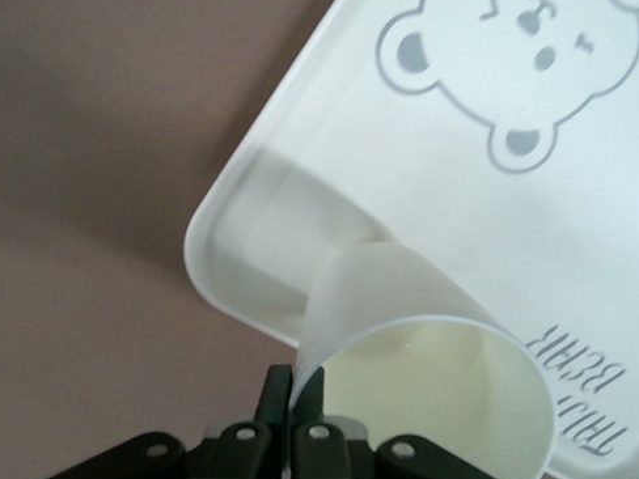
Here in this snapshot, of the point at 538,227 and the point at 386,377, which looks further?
the point at 538,227

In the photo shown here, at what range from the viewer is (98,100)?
0.192 m

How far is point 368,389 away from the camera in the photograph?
19.8 centimetres

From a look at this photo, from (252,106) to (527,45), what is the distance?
0.113m

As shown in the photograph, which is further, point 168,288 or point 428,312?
point 168,288

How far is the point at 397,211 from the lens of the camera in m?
0.221

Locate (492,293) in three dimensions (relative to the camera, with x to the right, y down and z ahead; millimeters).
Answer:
(84, 26, 244)

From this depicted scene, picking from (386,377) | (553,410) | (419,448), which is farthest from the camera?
(386,377)

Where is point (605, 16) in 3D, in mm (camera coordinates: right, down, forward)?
(115, -90, 198)

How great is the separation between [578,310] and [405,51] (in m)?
0.157

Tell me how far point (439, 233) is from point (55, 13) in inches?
6.89

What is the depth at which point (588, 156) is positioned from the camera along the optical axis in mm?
221

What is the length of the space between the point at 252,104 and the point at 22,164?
9.3 cm

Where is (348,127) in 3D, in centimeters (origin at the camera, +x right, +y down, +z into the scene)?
(1.2, -4.5, 20.4)

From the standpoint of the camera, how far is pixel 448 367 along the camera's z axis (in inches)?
7.75

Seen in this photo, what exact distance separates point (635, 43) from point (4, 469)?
1.154 feet

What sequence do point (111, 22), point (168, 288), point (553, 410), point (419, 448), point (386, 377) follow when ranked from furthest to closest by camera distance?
1. point (168, 288)
2. point (386, 377)
3. point (111, 22)
4. point (553, 410)
5. point (419, 448)

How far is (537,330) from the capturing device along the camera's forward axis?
0.256m

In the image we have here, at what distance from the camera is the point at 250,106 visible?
20.0 centimetres

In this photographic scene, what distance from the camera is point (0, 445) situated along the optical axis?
25.0cm

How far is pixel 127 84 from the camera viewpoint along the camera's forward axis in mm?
191

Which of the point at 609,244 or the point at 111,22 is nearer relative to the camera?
the point at 111,22

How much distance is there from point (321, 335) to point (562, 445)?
8.81 inches
